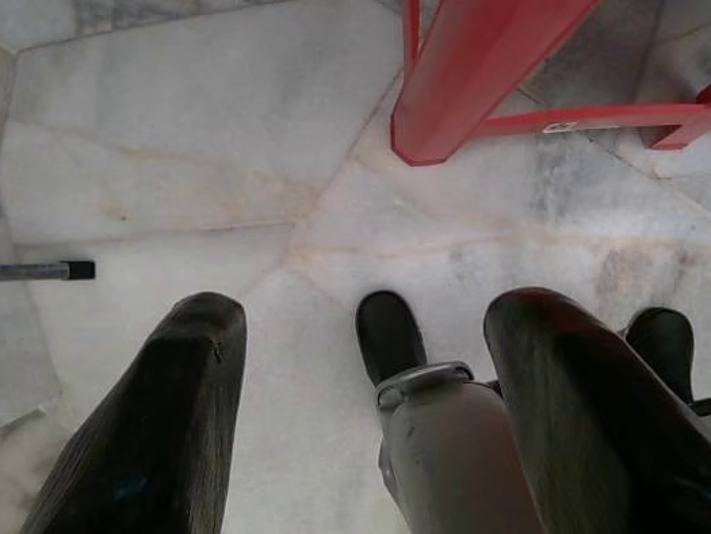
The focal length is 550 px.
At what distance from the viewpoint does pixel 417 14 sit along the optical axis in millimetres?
571

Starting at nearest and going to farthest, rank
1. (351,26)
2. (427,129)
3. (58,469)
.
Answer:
(58,469), (427,129), (351,26)

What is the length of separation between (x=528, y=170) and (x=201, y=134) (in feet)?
1.288

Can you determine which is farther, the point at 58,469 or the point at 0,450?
the point at 0,450

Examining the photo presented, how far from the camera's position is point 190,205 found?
664mm

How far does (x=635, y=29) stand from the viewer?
650 millimetres

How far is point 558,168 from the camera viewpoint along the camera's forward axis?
66.0 centimetres

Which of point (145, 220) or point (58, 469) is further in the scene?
point (145, 220)

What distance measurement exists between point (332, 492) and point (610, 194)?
0.487 metres

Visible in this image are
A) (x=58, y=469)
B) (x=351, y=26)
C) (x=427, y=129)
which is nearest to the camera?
(x=58, y=469)

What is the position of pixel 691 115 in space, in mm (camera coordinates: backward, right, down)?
(-529, 313, -141)

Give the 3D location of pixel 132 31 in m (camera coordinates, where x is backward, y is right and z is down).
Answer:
(-0.660, -0.271, -0.285)

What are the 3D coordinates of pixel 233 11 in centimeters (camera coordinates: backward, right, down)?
(-65.7, -14.6, -30.6)

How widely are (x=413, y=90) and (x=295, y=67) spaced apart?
0.700 feet

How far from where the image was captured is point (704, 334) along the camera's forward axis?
67.0 cm

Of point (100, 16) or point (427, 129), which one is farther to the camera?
point (100, 16)

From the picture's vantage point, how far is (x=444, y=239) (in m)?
0.662

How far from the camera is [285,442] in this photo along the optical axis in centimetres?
67.1

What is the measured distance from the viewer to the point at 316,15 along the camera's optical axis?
655mm

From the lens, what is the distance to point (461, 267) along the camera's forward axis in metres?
0.664

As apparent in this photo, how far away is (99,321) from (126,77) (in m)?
0.301

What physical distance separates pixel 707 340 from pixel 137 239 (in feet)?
2.283

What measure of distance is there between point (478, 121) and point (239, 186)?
299mm
